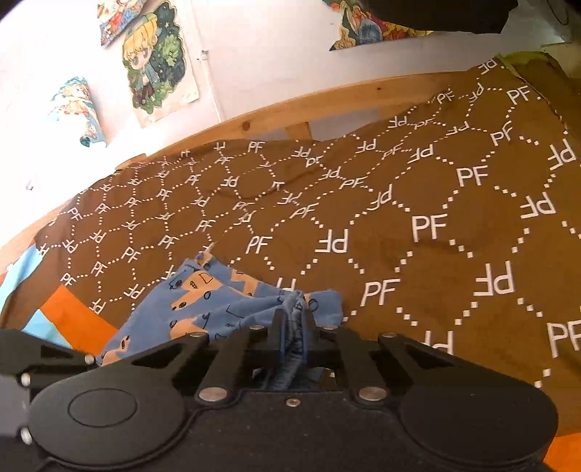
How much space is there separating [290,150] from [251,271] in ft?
0.963

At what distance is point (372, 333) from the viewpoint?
0.193m

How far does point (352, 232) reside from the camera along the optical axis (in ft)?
0.869

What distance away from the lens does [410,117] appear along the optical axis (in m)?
0.369

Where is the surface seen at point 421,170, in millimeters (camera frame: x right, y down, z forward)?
(127, -82, 246)

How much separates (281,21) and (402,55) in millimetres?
267

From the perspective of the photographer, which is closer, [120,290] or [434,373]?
[434,373]

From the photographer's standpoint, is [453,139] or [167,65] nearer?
[453,139]

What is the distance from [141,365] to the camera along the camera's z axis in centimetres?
6.6

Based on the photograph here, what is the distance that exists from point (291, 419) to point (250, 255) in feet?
0.909

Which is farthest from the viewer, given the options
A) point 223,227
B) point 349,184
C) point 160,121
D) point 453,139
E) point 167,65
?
point 160,121

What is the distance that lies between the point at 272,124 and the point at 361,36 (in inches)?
10.58

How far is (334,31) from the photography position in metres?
0.417

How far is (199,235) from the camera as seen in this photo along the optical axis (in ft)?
1.389

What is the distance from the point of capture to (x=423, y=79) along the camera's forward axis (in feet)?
1.202

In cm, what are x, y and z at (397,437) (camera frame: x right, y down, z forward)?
(2.0, 3.7, 4.2)

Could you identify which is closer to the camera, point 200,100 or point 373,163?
point 373,163

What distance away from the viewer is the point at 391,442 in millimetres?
41

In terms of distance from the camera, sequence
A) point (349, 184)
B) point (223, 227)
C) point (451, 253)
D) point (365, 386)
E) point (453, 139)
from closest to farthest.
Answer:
point (365, 386) < point (451, 253) < point (453, 139) < point (349, 184) < point (223, 227)

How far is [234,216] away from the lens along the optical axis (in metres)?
0.416

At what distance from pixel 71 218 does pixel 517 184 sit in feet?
2.260

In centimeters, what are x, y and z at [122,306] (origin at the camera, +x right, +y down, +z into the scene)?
(-25.4, 7.9, 33.8)

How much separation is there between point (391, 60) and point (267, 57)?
0.266 meters
